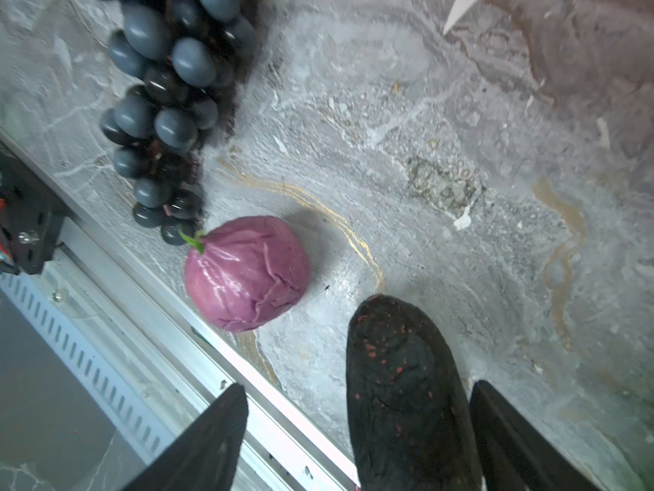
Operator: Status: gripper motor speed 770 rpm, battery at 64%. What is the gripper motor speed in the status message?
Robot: 770 rpm
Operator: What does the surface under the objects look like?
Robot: It is a grey, marble-patterned surface with gold and brown veins.
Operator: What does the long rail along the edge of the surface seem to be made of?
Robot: It seems to be made of silvery metal, probably aluminium.
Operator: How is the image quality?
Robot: Fairly clear but slightly hazy and soft.
Operator: How far are you from the dark avocado located at <403, 383>? Measure from the fingertips.
Robot: Straight-line range from the fingertips to the dark avocado located at <403, 383>: 21 mm.
